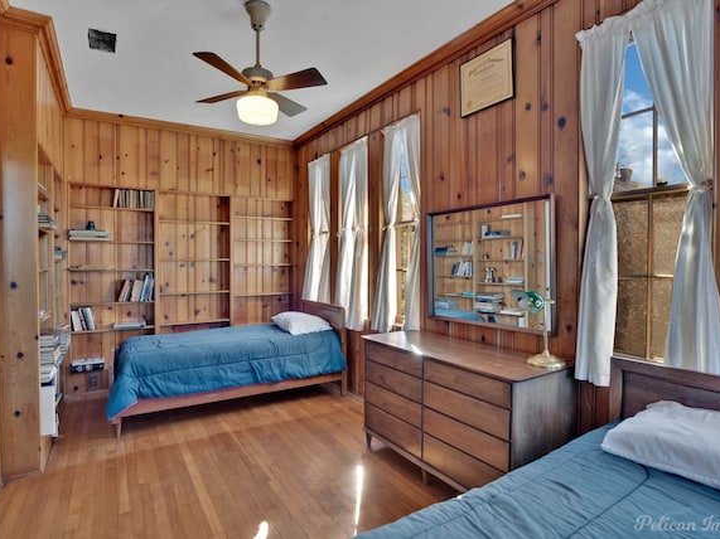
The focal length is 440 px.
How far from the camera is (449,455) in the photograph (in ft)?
7.75

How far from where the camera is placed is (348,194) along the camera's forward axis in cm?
434

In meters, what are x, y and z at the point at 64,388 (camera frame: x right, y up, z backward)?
(-2.86, -1.16, -4.36)

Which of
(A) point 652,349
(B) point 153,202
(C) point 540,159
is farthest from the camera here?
(B) point 153,202

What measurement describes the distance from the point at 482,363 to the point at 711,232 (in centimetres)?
116

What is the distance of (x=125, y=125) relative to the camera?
15.4ft

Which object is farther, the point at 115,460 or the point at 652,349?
the point at 115,460

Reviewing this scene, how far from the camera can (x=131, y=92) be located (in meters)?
3.92

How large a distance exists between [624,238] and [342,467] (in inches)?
84.4

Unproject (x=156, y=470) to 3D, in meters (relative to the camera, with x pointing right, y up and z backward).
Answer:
(-1.30, -1.29, -2.87)

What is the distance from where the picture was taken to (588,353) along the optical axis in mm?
2133

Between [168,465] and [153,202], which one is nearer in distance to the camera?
[168,465]

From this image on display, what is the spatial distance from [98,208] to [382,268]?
3.00 meters

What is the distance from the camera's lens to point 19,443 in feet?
9.12

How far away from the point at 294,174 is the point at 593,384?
14.4 ft

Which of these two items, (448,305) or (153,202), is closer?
(448,305)

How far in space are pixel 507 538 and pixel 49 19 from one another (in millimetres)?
3564

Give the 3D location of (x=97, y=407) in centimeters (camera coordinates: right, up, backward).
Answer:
(-241, -127, -411)

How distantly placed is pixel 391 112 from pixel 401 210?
843mm

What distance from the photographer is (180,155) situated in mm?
4958

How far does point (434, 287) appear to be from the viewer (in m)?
3.23

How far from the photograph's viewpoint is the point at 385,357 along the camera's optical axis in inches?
114

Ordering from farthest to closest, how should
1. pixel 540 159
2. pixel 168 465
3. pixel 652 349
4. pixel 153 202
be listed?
1. pixel 153 202
2. pixel 168 465
3. pixel 540 159
4. pixel 652 349
